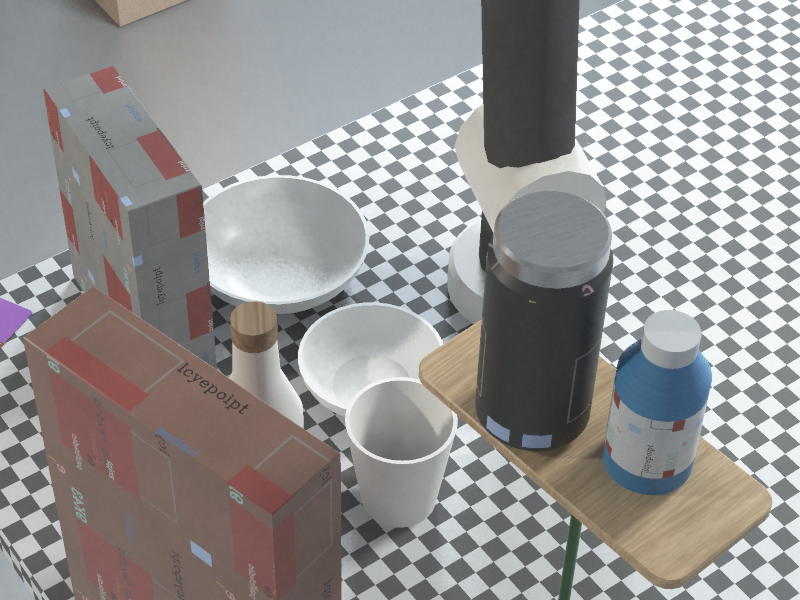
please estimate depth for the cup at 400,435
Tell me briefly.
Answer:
The cup at 400,435 is at a depth of 1.32 meters.
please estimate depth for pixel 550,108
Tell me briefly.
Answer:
Pixel 550,108 is at a depth of 1.29 meters.
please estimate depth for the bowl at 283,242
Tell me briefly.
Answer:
The bowl at 283,242 is at a depth of 1.50 meters.
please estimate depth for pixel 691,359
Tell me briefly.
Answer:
Pixel 691,359 is at a depth of 0.92 meters.
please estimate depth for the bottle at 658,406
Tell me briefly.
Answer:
The bottle at 658,406 is at a depth of 0.93 meters.
